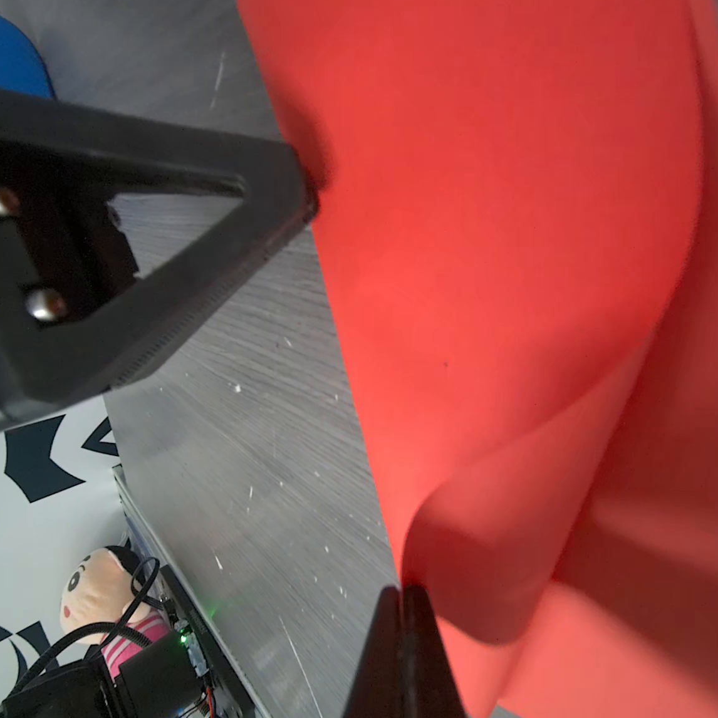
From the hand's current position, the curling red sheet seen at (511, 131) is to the right.
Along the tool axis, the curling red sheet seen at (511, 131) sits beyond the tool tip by 1.6 centimeters.
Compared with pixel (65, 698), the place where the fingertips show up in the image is higher.
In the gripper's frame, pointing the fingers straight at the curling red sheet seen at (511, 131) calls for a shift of 1.8 centimeters to the right and 8.9 centimeters up.
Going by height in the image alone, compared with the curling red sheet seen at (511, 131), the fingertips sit lower.
